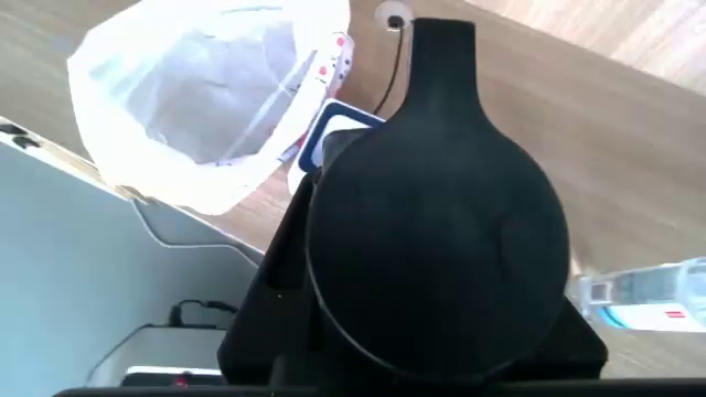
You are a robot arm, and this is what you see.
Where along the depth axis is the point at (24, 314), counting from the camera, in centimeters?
93.1 cm

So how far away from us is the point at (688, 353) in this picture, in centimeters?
41.4 cm

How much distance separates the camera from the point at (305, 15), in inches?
17.9 in

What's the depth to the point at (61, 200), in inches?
39.9 in

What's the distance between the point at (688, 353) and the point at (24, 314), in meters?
1.355 m

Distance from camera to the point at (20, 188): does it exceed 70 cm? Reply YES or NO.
YES

